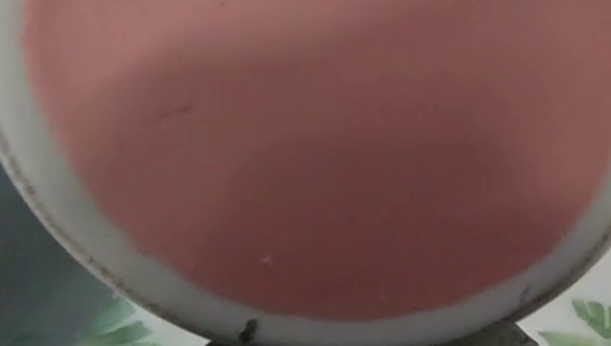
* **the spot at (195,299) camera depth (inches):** 4
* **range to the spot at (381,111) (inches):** 3
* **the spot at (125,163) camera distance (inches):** 3
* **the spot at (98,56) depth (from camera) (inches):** 3
